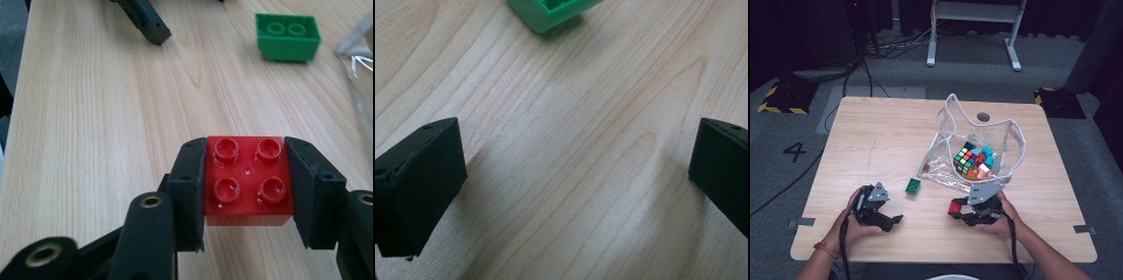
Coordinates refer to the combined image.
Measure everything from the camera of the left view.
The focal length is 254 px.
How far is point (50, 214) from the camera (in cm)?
13.2
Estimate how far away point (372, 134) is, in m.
0.17
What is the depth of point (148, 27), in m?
0.19
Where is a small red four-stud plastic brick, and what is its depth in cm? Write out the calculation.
Location: (247, 177)
Endpoints: (249, 137), (249, 224)
Span in pixels = 224 - 137 = 87 px
True span: about 3.3 cm
Distance = focal length * true span / span in pixels = 254 * 3.3 / 87 = 9.6 cm
